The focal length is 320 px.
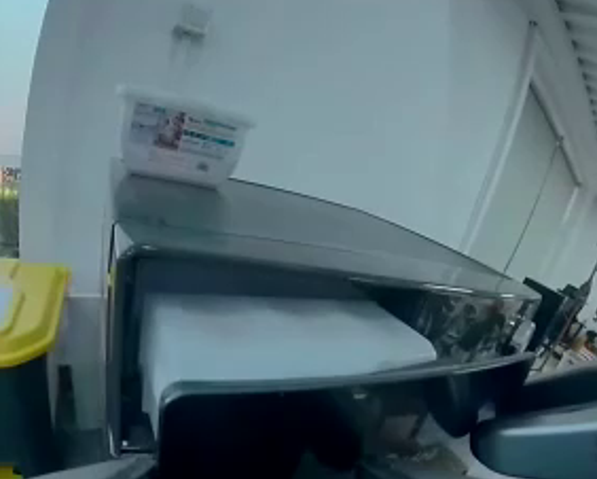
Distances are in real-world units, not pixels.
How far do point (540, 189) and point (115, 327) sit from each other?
13.231 feet

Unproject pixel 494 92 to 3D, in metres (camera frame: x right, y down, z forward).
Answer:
(1.152, -0.895, 1.746)

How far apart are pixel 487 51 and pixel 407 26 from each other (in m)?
0.73

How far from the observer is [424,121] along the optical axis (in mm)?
1443

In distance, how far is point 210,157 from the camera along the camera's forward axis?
1.218 ft

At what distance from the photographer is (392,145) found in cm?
137.1

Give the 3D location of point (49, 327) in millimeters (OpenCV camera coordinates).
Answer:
(-452, 145, 459)

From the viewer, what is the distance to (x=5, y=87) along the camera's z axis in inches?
28.48

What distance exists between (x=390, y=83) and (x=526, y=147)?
2059 mm

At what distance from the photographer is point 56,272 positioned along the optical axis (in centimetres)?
63.1

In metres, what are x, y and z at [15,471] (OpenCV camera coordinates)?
(-0.692, 0.545, 0.462)

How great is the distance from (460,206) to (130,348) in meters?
2.06

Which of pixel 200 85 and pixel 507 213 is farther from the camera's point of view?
pixel 507 213

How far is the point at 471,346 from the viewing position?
303 millimetres

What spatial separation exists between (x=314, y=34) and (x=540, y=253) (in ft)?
14.21

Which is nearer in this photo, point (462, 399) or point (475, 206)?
point (462, 399)

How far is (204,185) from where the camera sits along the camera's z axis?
38.0cm

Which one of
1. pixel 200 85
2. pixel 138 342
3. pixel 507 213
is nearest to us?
pixel 138 342

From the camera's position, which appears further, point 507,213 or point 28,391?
point 507,213

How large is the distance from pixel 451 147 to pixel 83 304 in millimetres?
1764

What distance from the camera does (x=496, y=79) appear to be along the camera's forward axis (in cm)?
172.2

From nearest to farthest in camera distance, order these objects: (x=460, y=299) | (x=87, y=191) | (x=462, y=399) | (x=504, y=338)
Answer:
(x=462, y=399), (x=460, y=299), (x=504, y=338), (x=87, y=191)

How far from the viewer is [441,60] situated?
1.38 meters
